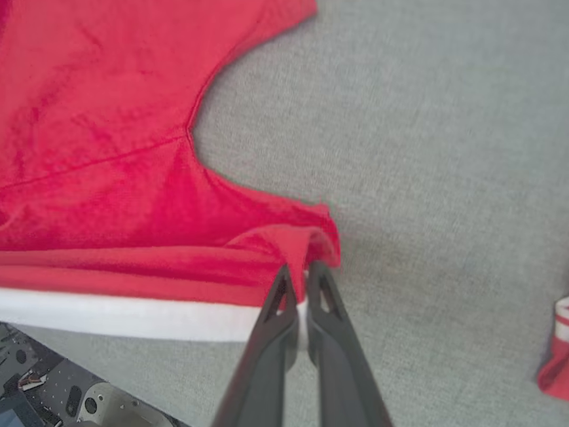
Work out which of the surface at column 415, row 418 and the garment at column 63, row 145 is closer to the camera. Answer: the surface at column 415, row 418
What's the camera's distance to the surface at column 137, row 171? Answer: 0.20 meters
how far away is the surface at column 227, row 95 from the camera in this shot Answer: 0.20 meters
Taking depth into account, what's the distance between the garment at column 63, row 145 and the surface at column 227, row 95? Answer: 0.11 meters
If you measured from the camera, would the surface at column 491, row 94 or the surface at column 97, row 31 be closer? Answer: the surface at column 491, row 94
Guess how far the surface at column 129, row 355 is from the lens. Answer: 0.21 meters
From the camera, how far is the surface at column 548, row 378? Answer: 0.15 meters
